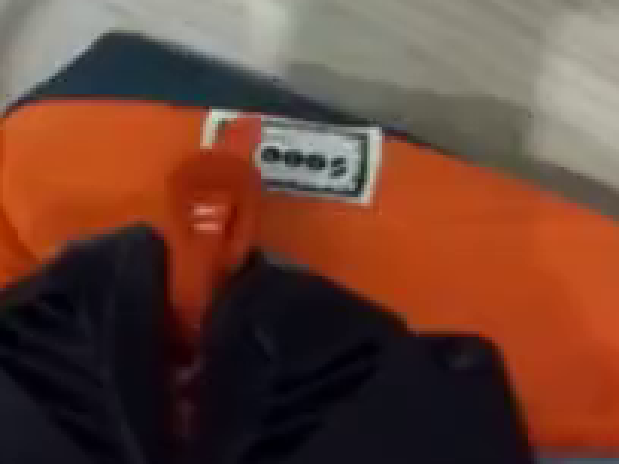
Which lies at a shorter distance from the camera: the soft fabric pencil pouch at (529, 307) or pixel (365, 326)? Pixel (365, 326)
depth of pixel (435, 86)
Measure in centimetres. About 27.0 centimetres
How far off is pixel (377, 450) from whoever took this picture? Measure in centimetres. About 14.7 centimetres
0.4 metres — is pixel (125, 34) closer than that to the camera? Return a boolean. True
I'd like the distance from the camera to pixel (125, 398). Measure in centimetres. About 15.4 centimetres
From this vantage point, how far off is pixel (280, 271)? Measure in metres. About 0.187 metres
